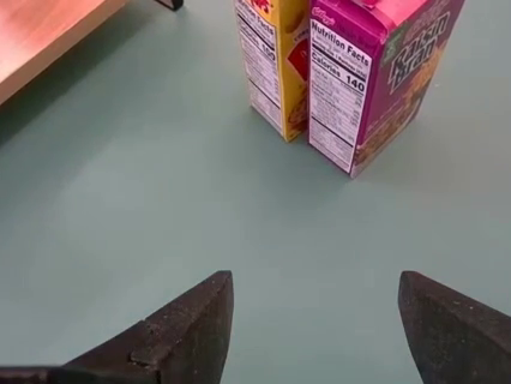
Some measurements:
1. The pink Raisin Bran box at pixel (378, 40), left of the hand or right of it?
Right
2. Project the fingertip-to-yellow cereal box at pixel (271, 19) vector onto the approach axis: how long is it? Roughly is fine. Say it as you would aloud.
Eleven centimetres
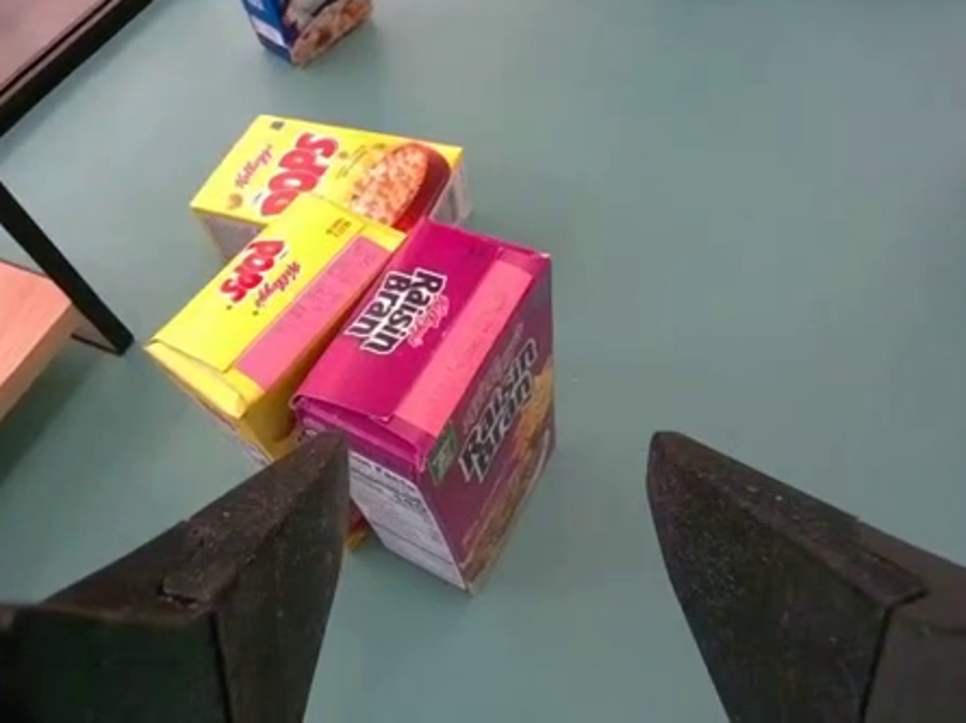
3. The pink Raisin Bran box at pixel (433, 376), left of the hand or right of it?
Left
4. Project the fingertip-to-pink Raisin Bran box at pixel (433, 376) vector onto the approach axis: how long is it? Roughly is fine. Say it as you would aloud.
Seven centimetres
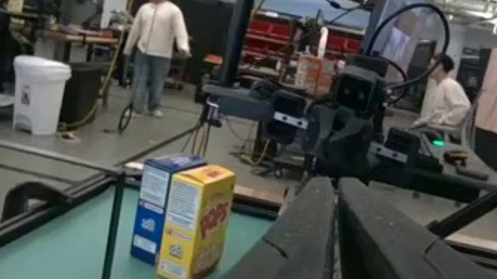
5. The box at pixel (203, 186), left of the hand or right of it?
Left
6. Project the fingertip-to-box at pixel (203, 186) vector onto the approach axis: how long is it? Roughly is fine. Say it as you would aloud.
Thirty-seven centimetres
